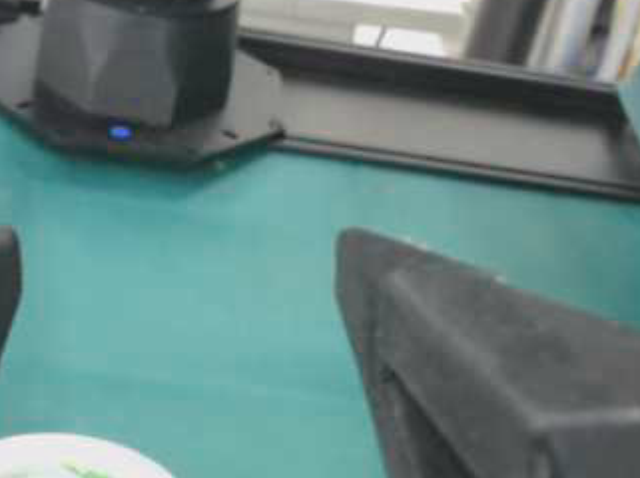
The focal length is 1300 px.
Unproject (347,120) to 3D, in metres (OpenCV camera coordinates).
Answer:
(0.019, -0.083, 0.910)

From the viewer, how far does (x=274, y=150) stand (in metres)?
0.845

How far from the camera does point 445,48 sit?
4.583ft

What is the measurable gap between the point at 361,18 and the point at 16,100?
607 mm

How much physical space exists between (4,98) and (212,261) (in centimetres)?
20.6

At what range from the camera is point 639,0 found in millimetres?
3437

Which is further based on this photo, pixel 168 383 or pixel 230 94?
pixel 230 94

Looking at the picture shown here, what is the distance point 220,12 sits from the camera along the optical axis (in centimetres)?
82.1

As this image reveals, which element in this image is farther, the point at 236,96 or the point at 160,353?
the point at 236,96

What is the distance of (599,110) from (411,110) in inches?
5.91

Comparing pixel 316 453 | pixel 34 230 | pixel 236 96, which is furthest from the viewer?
pixel 236 96

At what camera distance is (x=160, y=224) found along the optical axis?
743 mm

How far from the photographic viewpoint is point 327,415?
0.615 metres

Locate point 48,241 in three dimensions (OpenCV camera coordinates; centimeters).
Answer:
(-14.9, 0.2, 70.8)

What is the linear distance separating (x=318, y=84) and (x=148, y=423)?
427mm

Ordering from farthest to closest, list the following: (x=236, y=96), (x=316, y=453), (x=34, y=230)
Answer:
(x=236, y=96), (x=34, y=230), (x=316, y=453)

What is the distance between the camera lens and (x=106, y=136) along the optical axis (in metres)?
0.797

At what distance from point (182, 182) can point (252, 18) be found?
1.955 ft

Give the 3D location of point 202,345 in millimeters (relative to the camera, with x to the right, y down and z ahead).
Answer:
(-59, 53, 647)

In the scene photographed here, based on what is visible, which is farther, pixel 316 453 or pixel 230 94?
pixel 230 94

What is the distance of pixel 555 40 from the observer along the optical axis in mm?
3760

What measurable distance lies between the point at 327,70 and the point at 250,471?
1.564 ft

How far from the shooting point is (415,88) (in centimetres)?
97.8
